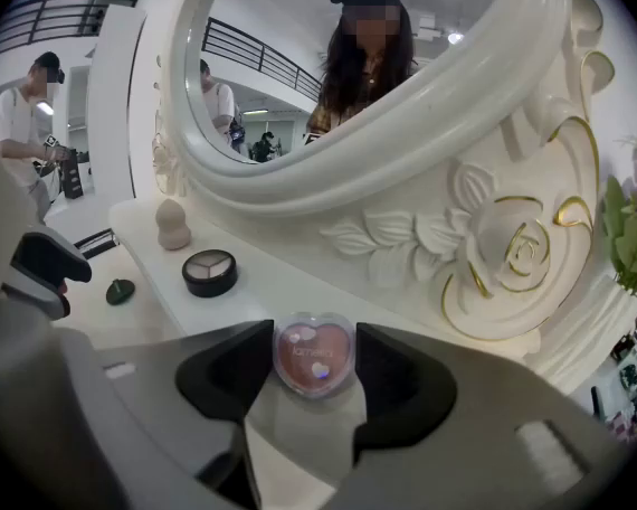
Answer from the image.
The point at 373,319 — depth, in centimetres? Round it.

14 cm

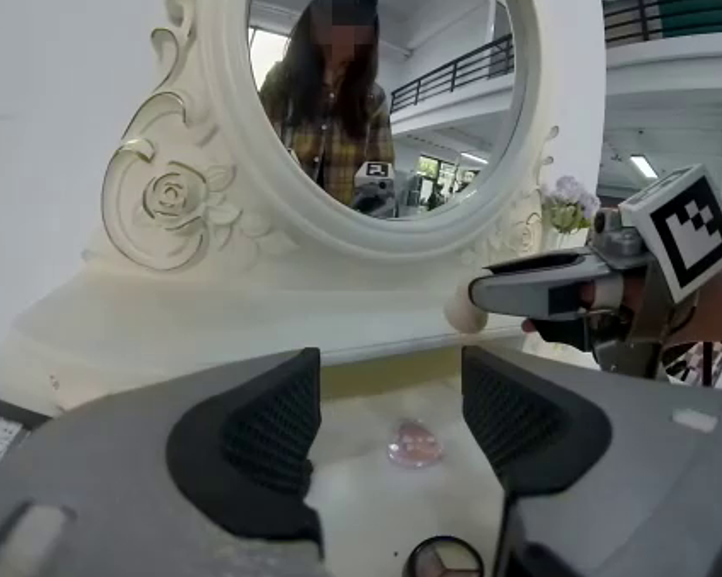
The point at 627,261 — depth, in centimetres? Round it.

12 cm

